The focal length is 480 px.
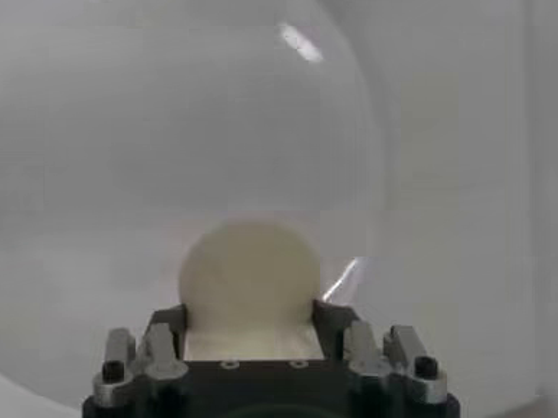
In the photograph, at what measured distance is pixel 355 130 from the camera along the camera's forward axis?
358 millimetres

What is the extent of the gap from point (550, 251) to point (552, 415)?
0.156 meters

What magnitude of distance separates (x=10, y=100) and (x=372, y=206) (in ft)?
0.859

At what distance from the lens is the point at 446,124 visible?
404mm

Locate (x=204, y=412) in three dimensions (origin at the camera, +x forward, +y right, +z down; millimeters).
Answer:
(138, -22, 60)

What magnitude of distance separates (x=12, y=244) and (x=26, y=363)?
77mm

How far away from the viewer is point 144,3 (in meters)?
0.299

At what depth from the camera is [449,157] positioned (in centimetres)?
40.7

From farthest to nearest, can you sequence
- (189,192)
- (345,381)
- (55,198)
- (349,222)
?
(349,222), (189,192), (55,198), (345,381)

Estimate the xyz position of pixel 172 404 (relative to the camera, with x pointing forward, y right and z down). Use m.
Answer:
(0.146, -0.034, 0.061)

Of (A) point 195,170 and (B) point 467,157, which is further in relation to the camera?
(B) point 467,157

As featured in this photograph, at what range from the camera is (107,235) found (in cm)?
30.4

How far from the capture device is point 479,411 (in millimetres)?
435

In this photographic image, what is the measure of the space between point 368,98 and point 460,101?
9.3 centimetres

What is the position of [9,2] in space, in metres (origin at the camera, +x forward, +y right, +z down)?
(0.261, -0.157, -0.121)

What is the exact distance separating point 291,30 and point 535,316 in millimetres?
337

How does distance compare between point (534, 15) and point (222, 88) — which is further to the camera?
point (534, 15)

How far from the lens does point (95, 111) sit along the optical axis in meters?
0.297

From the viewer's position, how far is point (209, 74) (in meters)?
0.324

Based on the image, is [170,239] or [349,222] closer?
[170,239]

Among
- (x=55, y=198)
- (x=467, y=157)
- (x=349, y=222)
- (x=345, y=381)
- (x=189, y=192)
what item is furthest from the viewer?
(x=467, y=157)

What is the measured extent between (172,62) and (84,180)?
0.098 meters

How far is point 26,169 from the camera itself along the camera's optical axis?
0.282 meters
